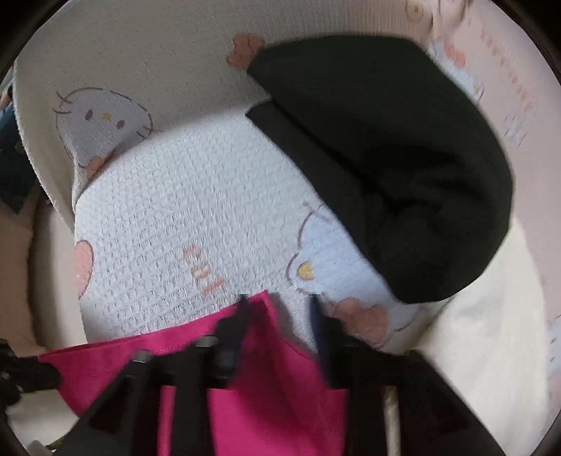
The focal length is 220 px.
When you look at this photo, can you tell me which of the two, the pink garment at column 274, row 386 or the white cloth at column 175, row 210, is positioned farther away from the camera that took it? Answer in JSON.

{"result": "white cloth"}

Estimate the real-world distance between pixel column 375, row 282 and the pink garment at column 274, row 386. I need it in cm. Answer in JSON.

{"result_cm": 11.1}

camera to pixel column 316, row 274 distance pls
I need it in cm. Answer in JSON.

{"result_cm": 16.0}

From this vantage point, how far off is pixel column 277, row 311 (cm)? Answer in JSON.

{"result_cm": 14.7}

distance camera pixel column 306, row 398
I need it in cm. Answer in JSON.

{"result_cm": 12.0}

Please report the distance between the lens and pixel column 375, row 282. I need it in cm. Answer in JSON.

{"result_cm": 16.0}

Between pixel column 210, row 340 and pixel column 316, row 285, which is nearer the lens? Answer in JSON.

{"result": "pixel column 210, row 340"}

